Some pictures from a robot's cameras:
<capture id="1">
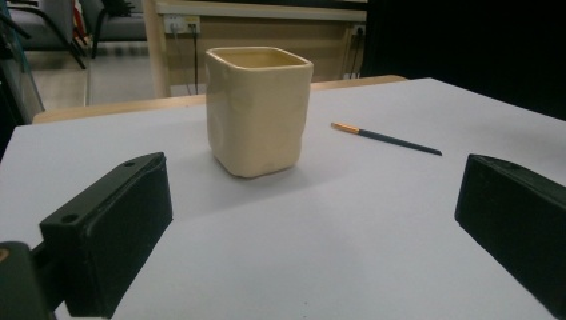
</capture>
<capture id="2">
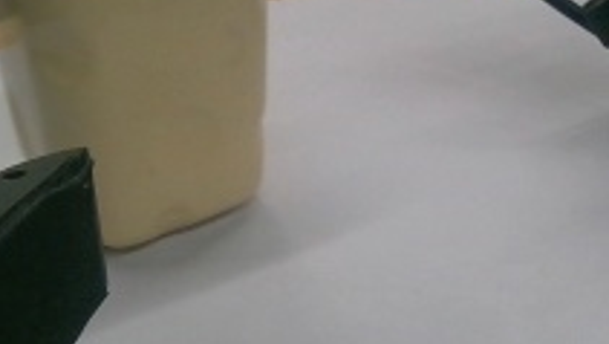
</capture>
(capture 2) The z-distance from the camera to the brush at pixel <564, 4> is 12.3 in.
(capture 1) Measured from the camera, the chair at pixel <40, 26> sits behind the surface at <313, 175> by 87.3 in.
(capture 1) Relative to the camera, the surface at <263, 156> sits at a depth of 10.9 in.
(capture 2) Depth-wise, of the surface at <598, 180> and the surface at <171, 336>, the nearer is the surface at <171, 336>.
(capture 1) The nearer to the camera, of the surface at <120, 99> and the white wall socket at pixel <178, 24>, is the white wall socket at pixel <178, 24>.
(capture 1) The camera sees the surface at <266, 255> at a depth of 8.6 in.
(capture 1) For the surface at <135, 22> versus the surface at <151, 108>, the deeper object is the surface at <135, 22>.
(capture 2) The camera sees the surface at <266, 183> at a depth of 11.5 in.
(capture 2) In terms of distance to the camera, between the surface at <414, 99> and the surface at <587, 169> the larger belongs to the surface at <414, 99>.
